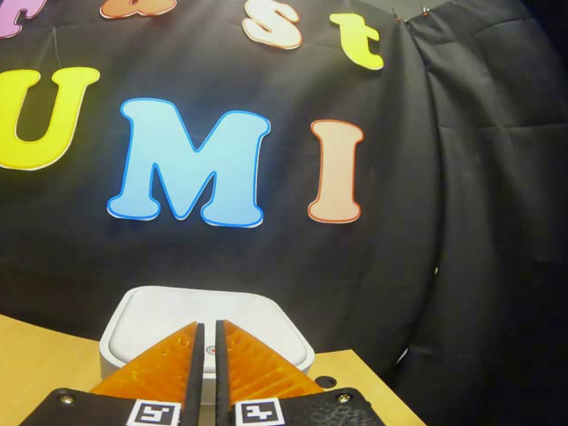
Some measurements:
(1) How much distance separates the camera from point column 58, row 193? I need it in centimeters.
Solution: 46.2
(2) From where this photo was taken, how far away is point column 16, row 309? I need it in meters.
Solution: 0.427
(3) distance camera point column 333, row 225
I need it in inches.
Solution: 29.2
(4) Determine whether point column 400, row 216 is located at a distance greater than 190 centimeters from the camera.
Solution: no
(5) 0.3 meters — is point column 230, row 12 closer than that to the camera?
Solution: no
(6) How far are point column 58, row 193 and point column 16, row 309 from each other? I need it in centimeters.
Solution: 38.1
